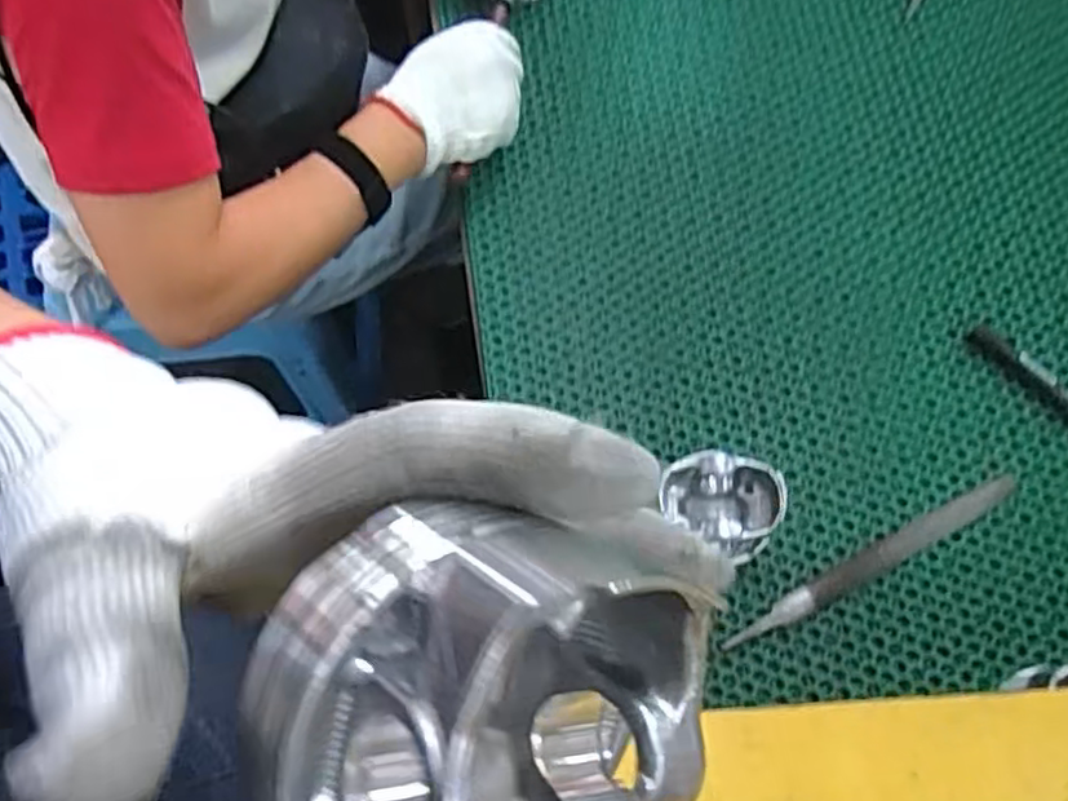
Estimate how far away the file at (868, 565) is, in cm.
59.0
